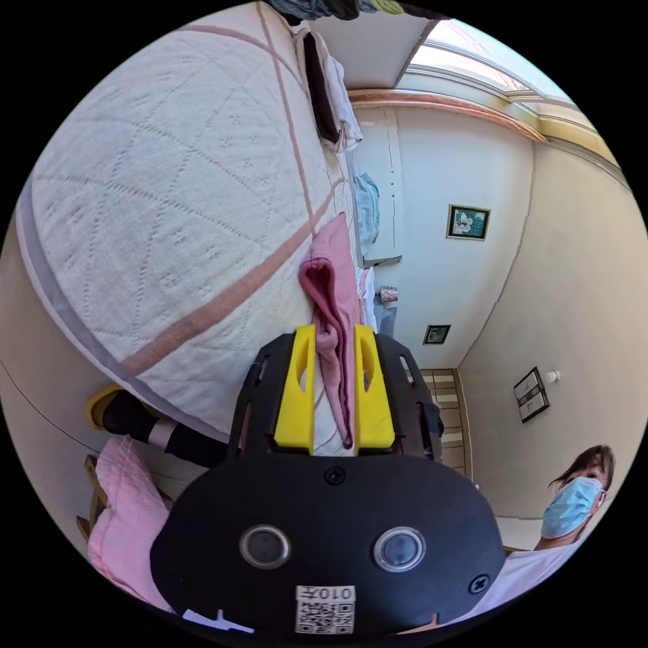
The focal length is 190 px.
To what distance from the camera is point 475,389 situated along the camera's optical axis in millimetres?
3034

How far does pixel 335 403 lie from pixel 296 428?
23.5 cm

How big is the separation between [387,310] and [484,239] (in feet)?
5.977

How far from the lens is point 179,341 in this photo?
6.2cm

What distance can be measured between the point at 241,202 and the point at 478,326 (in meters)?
4.102

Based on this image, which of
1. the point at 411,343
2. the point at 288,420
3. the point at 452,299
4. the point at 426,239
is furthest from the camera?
the point at 411,343

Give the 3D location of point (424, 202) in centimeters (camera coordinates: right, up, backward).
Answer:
(115.6, 149.6, -175.6)

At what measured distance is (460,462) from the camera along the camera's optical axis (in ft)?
8.784

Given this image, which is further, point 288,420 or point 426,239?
point 426,239

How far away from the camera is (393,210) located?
6.163 ft

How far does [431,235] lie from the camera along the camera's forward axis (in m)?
2.035

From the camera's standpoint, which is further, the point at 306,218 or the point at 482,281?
the point at 482,281

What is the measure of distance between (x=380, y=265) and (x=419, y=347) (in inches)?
81.85

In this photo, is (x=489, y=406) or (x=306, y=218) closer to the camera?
(x=306, y=218)

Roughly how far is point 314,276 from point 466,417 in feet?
15.319

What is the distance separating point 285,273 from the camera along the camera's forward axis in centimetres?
12.9

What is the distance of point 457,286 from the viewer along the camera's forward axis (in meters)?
2.471

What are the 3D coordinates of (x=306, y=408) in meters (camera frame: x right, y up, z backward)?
(-0.008, -0.032, -0.073)

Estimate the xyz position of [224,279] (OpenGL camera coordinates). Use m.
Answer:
(-0.047, 0.023, -0.079)

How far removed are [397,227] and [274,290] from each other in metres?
2.451

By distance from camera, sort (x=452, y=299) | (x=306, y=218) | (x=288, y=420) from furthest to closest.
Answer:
(x=452, y=299) > (x=306, y=218) > (x=288, y=420)

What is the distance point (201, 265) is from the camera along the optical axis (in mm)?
65

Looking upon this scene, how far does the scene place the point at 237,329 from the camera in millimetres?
91
